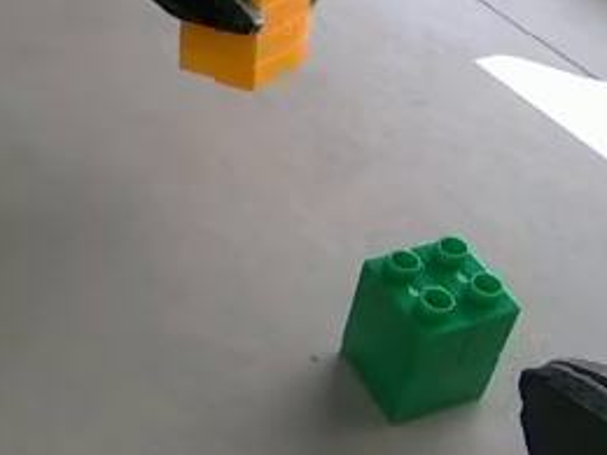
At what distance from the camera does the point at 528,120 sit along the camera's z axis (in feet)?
1.299

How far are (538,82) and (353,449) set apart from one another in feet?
0.723

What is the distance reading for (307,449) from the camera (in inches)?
9.99

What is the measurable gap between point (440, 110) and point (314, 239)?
0.102 meters

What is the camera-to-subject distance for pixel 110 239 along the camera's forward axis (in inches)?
12.02

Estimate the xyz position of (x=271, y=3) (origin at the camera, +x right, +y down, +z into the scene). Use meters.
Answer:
(-0.010, -0.066, 0.281)

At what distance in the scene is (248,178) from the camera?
341 millimetres

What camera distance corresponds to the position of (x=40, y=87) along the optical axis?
0.368 meters

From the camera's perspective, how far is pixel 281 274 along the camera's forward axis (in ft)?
1.000

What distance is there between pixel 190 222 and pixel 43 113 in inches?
3.35

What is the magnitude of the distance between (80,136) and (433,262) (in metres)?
0.152

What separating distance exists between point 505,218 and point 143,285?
134mm

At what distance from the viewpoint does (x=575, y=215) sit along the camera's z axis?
0.351m

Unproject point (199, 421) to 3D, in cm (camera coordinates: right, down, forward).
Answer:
(-2.9, 5.5, 25.5)

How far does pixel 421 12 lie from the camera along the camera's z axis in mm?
456

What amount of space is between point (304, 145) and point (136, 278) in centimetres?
9.9

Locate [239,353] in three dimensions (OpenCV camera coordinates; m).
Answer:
(-0.020, 0.038, 0.276)

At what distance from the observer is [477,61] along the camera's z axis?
0.428 metres
